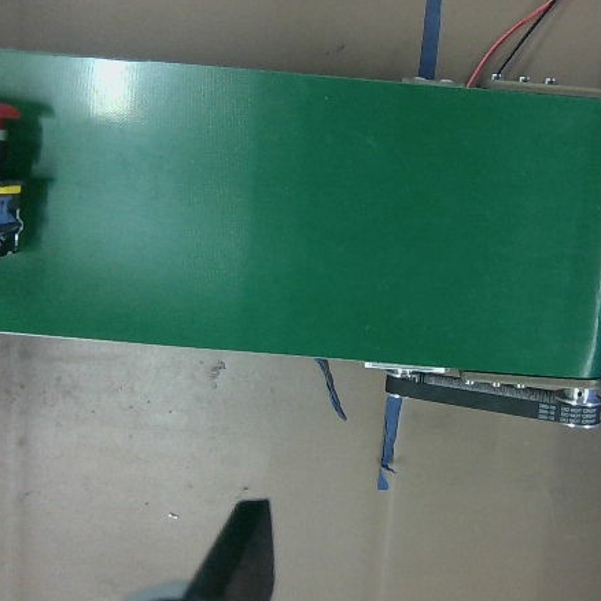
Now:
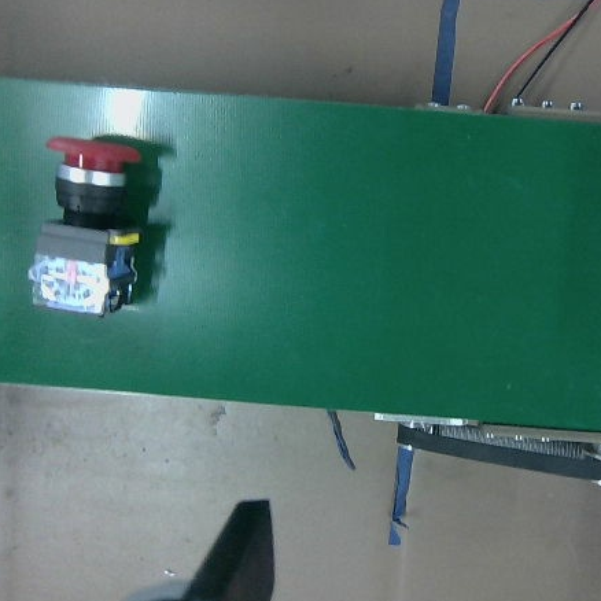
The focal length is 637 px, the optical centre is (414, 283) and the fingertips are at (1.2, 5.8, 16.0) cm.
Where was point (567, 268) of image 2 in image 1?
[540, 228]
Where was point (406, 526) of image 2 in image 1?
[394, 471]
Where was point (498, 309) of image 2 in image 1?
[476, 265]
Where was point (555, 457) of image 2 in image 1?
[530, 402]
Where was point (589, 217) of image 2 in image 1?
[561, 182]
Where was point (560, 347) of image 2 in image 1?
[534, 301]
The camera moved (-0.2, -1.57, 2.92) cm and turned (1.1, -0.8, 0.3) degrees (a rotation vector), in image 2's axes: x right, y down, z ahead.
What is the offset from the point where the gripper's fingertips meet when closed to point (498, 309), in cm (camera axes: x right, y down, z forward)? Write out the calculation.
Same point in image 1: (476, 265)
Lens distortion: small
Corrected for the turn = (476, 265) rotated by (-1.1, 0.8, -0.3) degrees = (485, 277)
Parallax in y = 277 - 309 = -32 px
Pixels from centre = 277 - 283 = -6 px
Depth = (focal length * move down - pixels from centre * move ahead) / parallax = (637 * (-1.57) - (-6) * 2.92) / (-32) = (-1000.09 - (-17.52)) / (-32) = -982.57 / (-32) = 30.7 cm
Right of the camera = (x - centre x) * depth / focal length = (498 - 414) * 30.7 / 637 = 4.0 cm
Down from the camera = (y - centre y) * depth / focal length = (309 - 283) * 30.7 / 637 = 1.3 cm
Offset = (right, down, depth) - fingertips = (4.0, 1.3, 30.7) - (1.2, 5.8, 16.0) = (2.8, -4.5, 14.7) cm
Between the fingers? no
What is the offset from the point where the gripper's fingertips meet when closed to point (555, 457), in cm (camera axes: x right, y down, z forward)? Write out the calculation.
Same point in image 1: (530, 402)
Lens distortion: small
Corrected for the turn = (530, 402) rotated by (-1.1, 0.8, -0.3) degrees = (540, 414)
Parallax in y = 414 - 457 = -43 px
Pixels from centre = 414 - 283 = 131 px
Depth = (focal length * move down - pixels from centre * move ahead) / parallax = (637 * (-1.57) - 131 * 2.92) / (-43) = (-1000.09 - 382.52) / (-43) = -1382.61 / (-43) = 32.2 cm
Right of the camera = (x - centre x) * depth / focal length = (555 - 414) * 32.2 / 637 = 7.1 cm
Down from the camera = (y - centre y) * depth / focal length = (457 - 283) * 32.2 / 637 = 8.8 cm
Offset = (right, down, depth) - fingertips = (7.1, 8.8, 32.2) - (1.2, 5.8, 16.0) = (5.9, 3.0, 16.2) cm
Between the fingers? no
